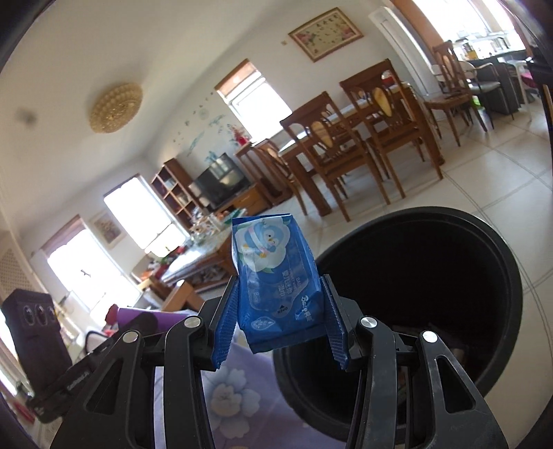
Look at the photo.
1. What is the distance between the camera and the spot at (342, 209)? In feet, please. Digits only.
5.9
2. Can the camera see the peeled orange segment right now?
no
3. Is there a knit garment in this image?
no
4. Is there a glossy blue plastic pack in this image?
yes
